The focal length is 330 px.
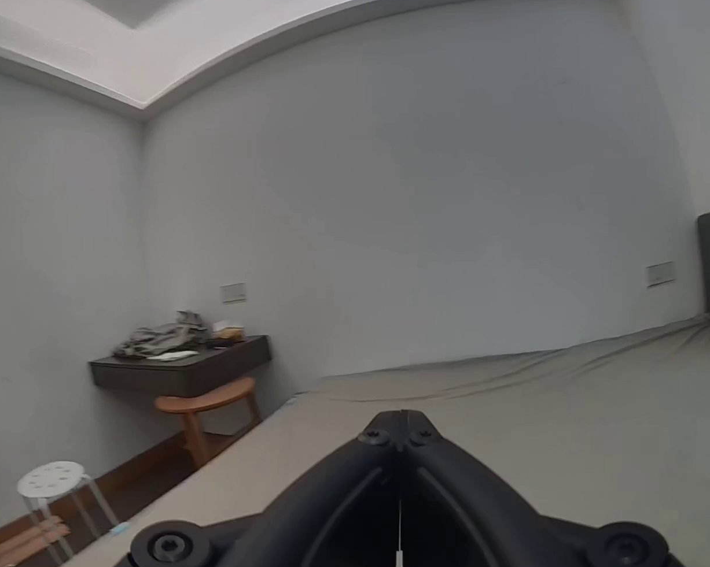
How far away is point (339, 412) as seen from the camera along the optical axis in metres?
1.154

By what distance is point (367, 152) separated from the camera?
4.876ft

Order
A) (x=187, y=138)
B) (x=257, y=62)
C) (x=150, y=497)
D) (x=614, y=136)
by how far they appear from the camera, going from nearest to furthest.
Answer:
(x=614, y=136) < (x=150, y=497) < (x=257, y=62) < (x=187, y=138)

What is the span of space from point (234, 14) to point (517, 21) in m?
1.724

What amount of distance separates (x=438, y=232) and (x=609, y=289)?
838 millimetres

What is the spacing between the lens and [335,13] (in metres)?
1.346

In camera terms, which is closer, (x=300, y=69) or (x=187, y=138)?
(x=300, y=69)

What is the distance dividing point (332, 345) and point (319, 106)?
1224 mm

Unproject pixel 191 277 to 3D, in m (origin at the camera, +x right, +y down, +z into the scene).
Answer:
(-1.003, -0.028, 1.878)

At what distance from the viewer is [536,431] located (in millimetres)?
713

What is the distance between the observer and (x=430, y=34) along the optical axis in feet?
4.393

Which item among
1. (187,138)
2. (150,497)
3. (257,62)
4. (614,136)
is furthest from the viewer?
(187,138)

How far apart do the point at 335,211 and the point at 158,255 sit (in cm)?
130.6

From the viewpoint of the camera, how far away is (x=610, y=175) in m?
1.129

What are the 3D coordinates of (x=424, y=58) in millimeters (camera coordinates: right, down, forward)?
(314, -1128, 1361)

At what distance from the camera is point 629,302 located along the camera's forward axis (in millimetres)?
1136

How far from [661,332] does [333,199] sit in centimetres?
166.8

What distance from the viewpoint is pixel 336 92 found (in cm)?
151.6

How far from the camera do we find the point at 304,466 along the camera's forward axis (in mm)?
802

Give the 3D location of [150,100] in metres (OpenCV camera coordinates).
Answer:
(-1.473, -1.233, 1.791)

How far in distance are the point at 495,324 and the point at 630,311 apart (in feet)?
2.176

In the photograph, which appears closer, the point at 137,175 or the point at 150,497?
the point at 150,497

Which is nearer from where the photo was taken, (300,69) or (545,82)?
(545,82)
